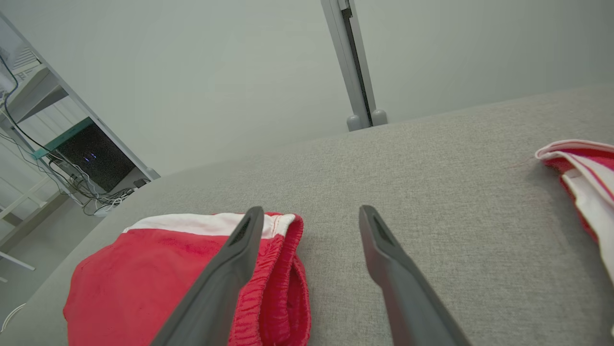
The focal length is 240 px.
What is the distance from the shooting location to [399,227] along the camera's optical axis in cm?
19.4

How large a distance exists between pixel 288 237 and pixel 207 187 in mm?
272

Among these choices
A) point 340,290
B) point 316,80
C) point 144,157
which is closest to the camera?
point 340,290

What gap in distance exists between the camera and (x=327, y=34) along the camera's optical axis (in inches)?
21.94

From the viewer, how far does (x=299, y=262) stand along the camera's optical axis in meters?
0.19

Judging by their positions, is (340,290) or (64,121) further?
(64,121)

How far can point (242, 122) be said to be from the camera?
0.79 m

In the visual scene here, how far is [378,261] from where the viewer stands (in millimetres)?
78

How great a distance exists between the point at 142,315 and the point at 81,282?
0.14 metres

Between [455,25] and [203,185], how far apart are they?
600mm

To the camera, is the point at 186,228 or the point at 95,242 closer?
the point at 186,228

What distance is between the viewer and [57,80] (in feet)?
2.75

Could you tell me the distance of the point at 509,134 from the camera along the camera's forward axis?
0.769 ft

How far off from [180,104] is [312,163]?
67.0cm

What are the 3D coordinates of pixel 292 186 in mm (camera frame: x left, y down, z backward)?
(16, 19, -300)

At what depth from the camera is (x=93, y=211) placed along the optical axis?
4.760ft

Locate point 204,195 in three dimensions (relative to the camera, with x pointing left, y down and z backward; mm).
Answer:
(163, 39, -380)

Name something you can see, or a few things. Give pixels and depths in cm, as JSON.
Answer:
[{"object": "garment", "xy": [159, 268], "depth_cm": 22.0}]
